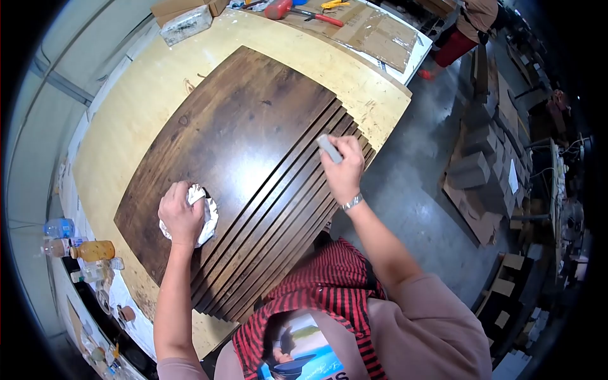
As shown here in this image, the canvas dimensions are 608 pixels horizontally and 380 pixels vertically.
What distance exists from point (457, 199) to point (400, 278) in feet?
4.623

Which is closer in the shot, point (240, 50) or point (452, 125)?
point (240, 50)

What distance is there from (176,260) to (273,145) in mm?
282

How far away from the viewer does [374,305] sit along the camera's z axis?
0.224 metres

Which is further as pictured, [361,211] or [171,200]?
[361,211]

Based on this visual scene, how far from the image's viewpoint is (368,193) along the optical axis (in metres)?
1.358

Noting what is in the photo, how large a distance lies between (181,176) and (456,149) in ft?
5.616

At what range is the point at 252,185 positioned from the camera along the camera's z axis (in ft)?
1.153

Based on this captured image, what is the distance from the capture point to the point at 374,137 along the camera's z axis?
497 mm

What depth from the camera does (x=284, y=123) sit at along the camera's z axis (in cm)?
36.7

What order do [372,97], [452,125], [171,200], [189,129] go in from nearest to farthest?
[171,200] < [189,129] < [372,97] < [452,125]

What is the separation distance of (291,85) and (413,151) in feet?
4.352

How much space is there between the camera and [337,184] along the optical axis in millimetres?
338

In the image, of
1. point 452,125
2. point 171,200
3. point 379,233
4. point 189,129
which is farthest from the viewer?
point 452,125

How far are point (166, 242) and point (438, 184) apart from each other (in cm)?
172.3

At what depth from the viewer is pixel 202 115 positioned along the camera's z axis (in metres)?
0.366

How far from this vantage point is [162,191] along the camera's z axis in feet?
1.123

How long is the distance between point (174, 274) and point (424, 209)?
159.2 centimetres

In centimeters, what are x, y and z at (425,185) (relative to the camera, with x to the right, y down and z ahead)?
(98.8, -0.1, 133.0)

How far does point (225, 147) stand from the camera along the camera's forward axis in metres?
0.357

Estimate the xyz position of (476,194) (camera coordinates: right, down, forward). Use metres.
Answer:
(1.482, 0.070, 1.150)

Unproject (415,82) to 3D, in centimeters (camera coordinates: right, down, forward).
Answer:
(102.8, -93.5, 135.1)

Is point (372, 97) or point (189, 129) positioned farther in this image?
point (372, 97)
